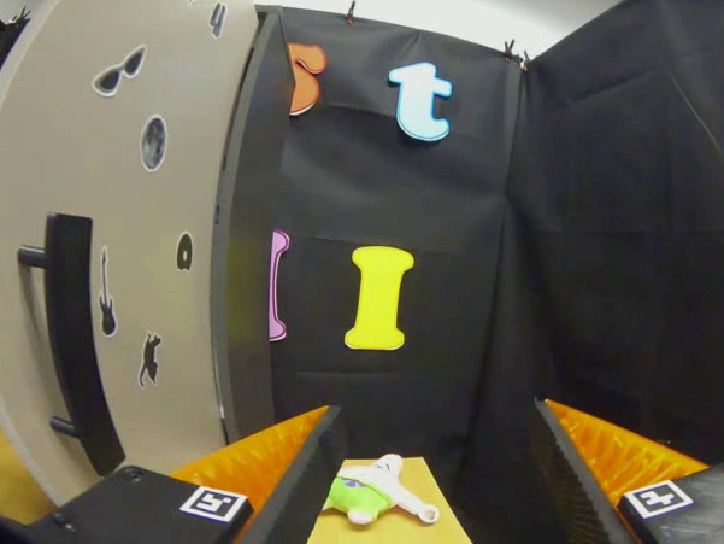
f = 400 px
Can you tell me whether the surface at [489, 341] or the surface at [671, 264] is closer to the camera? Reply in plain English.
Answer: It looks like the surface at [671, 264] is nearer.
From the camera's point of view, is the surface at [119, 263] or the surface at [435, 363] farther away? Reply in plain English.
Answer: It would be the surface at [435, 363].
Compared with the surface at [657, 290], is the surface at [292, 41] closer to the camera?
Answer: Nope.
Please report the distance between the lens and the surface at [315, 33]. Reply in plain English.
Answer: Roughly 0.828 m.
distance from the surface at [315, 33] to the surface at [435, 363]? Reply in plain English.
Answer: ~1.067 m
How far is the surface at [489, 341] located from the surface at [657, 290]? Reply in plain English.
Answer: About 0.589 m, straight-line.
